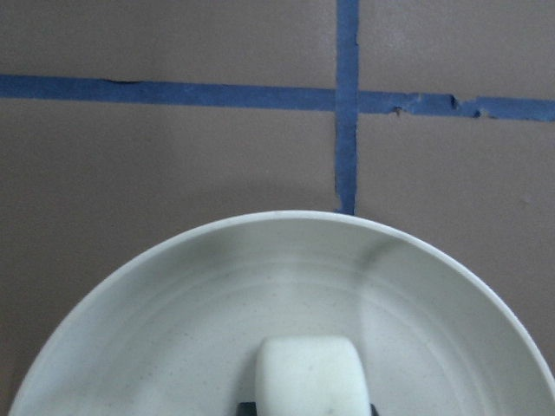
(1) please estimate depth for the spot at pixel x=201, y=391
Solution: 0.171 m
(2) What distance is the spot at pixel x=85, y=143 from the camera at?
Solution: 0.179 m
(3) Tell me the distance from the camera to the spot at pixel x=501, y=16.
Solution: 0.195 m
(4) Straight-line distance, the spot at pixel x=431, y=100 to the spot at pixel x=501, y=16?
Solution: 0.057 m
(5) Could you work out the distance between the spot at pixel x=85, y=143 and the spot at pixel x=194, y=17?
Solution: 0.076 m
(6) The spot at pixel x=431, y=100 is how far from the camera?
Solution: 0.189 m
